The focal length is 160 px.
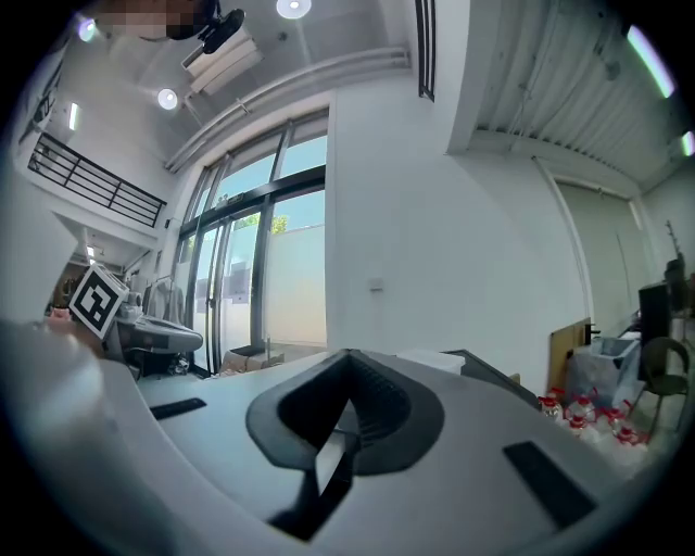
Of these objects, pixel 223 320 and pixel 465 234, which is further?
pixel 223 320

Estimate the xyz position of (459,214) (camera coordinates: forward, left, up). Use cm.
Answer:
(110.8, -86.4, 45.4)

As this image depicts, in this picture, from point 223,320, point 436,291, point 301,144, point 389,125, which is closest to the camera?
point 436,291

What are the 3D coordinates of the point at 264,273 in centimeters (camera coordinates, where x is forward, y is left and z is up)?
(182.2, 101.5, -1.0)

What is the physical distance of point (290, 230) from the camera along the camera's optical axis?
1884 mm

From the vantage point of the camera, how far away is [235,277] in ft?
6.406

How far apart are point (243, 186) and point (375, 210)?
2574 millimetres

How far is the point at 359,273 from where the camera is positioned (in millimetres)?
1197

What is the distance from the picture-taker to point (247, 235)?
2.056 metres

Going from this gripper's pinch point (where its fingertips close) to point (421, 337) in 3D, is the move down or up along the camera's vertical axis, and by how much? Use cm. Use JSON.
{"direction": "down", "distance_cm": 38.5}

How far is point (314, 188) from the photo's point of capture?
1.919 metres

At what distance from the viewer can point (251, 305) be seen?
173.1 cm

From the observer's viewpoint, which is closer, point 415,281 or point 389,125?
point 415,281

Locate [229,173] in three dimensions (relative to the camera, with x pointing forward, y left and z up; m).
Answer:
(2.720, 2.561, 2.115)

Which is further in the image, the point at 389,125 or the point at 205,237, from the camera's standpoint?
the point at 205,237

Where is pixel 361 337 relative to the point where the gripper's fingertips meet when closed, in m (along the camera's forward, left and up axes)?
(0.994, -0.086, -0.402)

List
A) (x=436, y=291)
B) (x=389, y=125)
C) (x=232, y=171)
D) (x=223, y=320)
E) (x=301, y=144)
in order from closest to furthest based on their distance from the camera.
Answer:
(x=436, y=291), (x=389, y=125), (x=223, y=320), (x=301, y=144), (x=232, y=171)

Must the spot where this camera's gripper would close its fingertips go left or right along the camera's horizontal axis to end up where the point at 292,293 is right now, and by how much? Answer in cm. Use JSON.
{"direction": "left", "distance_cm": 59.9}

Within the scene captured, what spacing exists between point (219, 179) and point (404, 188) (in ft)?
12.973

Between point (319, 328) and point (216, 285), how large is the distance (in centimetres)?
174.5

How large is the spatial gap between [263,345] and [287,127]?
3.777 metres

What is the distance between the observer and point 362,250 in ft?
4.031

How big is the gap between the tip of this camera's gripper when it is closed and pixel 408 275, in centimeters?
109.2

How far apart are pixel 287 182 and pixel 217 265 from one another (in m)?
1.585

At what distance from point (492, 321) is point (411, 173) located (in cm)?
135.4

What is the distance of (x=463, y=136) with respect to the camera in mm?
1036

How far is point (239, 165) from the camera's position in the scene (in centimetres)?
267.5
